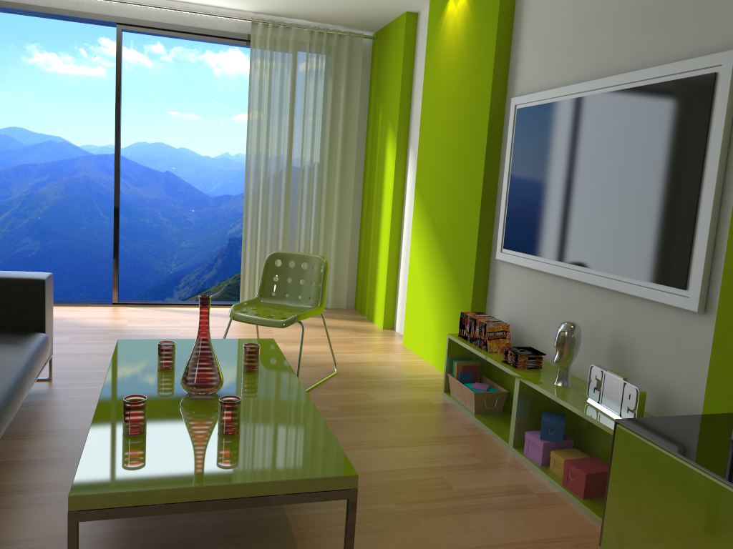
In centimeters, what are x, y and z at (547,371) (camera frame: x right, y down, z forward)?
(89, 48, 311)

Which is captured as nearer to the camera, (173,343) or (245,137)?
(173,343)

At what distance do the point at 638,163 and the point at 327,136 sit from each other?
3.64 metres

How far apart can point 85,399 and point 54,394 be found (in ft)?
0.60

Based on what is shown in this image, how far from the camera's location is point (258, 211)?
5.81m

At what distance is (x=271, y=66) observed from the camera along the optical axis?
18.5 ft

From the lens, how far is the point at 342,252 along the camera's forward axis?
6.08 metres

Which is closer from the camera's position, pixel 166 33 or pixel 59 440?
pixel 59 440

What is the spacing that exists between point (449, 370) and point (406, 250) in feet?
5.49

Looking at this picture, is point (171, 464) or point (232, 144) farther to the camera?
point (232, 144)

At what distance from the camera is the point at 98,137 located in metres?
11.0

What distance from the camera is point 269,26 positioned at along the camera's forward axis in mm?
5551

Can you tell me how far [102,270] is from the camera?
37.3 feet

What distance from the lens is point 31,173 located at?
10628mm

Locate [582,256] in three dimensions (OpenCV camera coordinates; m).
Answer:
(1.01, -0.09, 2.98)

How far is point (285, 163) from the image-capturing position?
227 inches

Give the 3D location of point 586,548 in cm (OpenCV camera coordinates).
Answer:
(78, 97, 225)

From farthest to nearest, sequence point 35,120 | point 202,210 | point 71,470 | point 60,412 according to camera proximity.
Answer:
point 202,210 > point 35,120 > point 60,412 > point 71,470

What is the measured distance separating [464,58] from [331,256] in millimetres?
2506

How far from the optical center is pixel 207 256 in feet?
39.0

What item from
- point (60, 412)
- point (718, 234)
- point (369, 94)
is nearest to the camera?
point (718, 234)

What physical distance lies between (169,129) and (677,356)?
10.5m

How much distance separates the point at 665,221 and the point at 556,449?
112 centimetres
